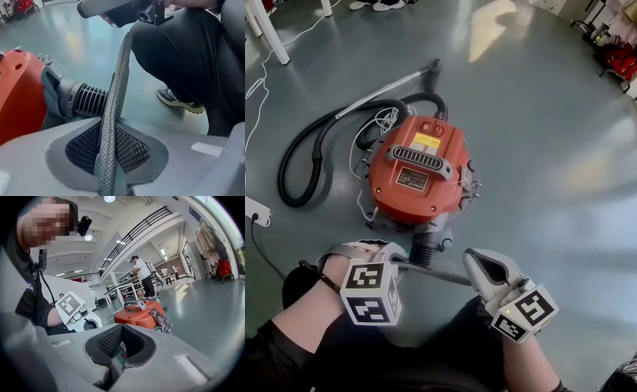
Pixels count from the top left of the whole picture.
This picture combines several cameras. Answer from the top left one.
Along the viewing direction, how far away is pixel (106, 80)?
23.9 inches
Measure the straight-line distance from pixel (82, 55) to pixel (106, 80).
12.0 inches
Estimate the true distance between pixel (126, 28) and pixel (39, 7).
81.8 inches
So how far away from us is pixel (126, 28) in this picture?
35.0 inches
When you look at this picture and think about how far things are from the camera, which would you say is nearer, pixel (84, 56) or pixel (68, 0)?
pixel (84, 56)
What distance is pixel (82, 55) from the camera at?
25.8 inches
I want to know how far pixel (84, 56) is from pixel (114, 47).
10.5 inches
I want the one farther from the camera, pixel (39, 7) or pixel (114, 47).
pixel (39, 7)
